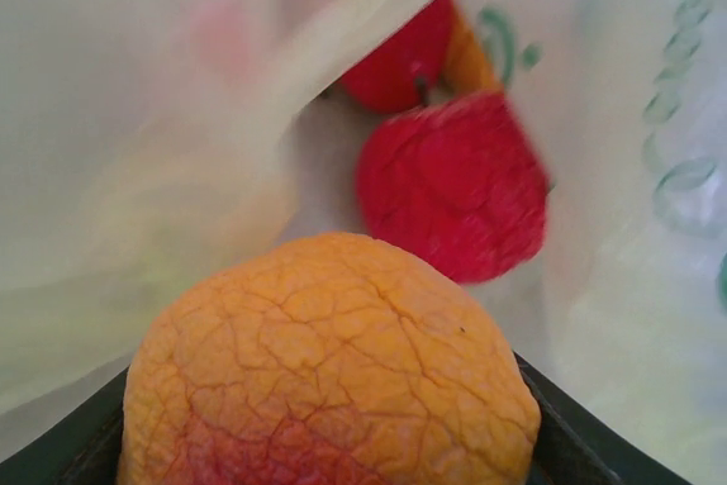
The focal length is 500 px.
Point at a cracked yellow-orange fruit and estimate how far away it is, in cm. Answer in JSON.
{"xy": [326, 369], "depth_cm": 6.4}
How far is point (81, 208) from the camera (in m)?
0.15
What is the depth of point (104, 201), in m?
0.15
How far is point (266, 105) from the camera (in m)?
0.18
